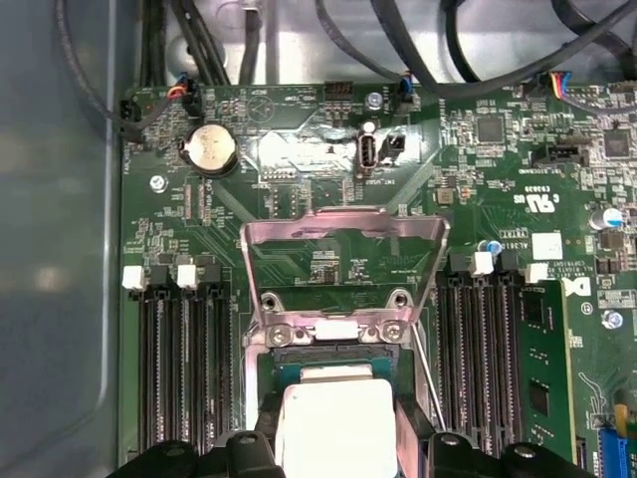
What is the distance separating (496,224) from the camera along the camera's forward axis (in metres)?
0.174

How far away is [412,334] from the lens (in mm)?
167

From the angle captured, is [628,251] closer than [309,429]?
No

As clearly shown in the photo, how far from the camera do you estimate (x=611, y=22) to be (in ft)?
0.535

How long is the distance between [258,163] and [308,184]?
0.078ft

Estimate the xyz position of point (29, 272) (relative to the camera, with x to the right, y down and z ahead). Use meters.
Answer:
(-0.087, 0.008, 0.118)

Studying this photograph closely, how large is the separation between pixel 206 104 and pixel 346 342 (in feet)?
0.394

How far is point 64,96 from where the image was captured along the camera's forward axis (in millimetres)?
137

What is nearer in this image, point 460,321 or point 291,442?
point 291,442

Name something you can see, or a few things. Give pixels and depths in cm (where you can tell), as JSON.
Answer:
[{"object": "raised metal load plate", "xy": [343, 226]}, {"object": "cpu", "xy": [333, 423], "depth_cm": 14.7}, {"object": "open socket", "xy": [329, 350], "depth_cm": 16.2}]

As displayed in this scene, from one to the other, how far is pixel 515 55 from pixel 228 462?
21.5cm

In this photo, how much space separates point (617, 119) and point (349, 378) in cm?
16.9

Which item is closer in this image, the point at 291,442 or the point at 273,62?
the point at 291,442

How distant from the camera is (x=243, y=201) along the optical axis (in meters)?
0.172

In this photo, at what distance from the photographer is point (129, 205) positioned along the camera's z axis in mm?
170

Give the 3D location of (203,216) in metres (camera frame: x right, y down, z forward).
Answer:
(-0.049, -0.012, 0.171)

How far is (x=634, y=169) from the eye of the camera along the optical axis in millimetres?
178

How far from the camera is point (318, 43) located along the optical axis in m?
0.193
